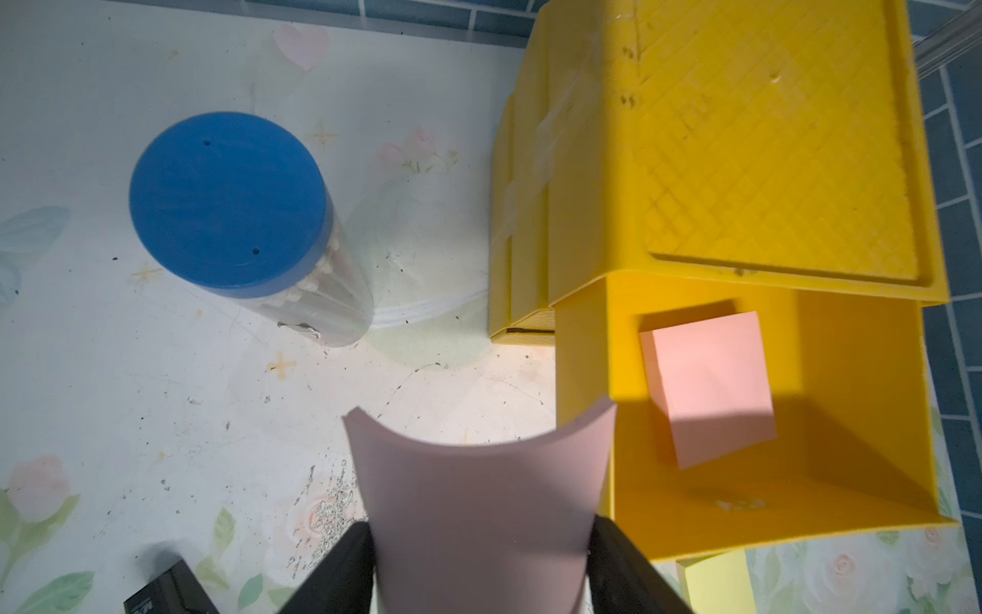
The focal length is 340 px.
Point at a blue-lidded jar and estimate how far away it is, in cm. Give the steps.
Location: (237, 224)
Opposite edges: (228, 296), (300, 142)
Apparent size = sqrt((300 - 228)**2 + (296 - 142)**2) = 170 px
Actual size ~ 6.4 cm
Depth = focal length * actual size / apparent size = 340 * 6.4 / 170 = 12.8 cm
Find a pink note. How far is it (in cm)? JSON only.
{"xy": [704, 359], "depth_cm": 20.2}
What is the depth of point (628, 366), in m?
0.202
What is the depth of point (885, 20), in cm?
19.1
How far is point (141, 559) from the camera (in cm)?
27.3
